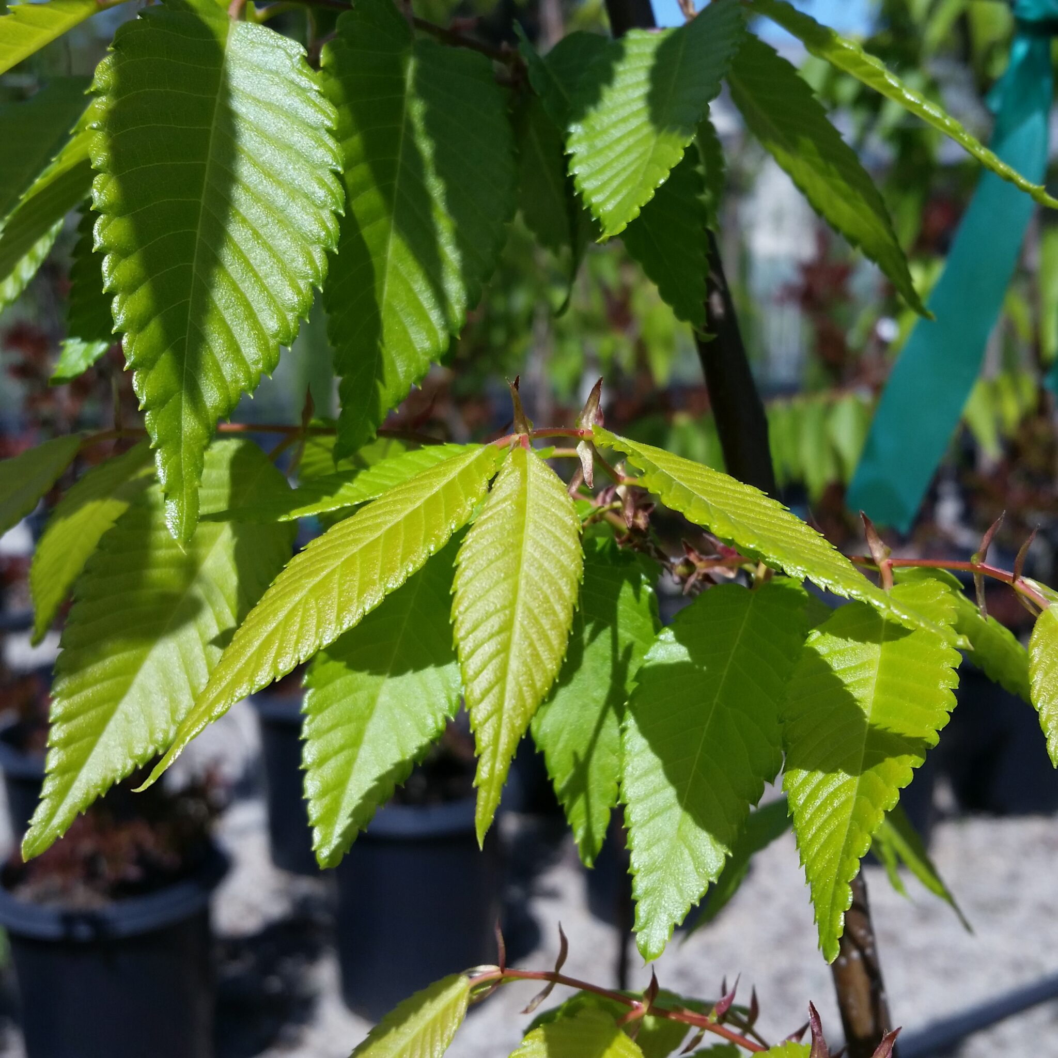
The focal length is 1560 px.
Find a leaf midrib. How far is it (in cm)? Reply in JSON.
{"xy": [196, 269], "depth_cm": 23.7}
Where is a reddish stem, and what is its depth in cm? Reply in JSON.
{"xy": [625, 1001], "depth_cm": 28.4}
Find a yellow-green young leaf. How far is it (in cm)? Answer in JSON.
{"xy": [149, 634], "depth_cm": 26.7}
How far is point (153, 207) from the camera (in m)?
0.235
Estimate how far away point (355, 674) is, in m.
0.260
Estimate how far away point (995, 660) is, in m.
0.273
